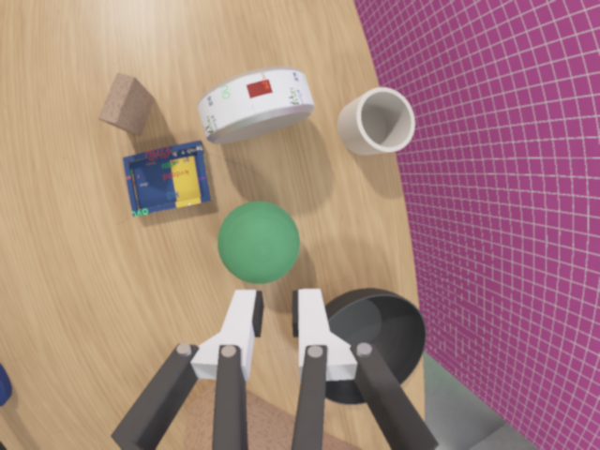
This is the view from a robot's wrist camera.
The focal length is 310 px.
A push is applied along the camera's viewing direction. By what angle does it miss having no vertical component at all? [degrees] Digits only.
75

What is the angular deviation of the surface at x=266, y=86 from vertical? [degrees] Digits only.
83

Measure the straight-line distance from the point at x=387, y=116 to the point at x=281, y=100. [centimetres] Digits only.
13.6

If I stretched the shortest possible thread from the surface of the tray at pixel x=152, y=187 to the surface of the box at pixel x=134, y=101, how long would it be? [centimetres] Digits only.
1.7

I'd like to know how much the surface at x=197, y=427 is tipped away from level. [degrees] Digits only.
90

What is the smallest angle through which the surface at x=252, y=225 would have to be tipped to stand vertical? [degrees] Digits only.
54

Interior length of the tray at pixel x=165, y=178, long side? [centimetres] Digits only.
6.2

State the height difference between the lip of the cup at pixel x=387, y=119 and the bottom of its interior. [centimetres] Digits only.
4.6

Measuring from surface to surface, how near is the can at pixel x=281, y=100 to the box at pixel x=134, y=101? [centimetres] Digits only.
4.9

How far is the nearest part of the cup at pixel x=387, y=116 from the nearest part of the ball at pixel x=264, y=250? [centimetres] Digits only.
8.5

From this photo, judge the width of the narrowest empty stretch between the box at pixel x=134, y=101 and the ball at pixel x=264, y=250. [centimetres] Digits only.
10.6

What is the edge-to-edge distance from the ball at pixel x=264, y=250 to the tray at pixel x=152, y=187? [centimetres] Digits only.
2.2

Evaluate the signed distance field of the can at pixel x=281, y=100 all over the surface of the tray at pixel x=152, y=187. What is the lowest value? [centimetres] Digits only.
1.5

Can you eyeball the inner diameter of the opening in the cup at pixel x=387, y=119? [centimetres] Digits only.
4.8

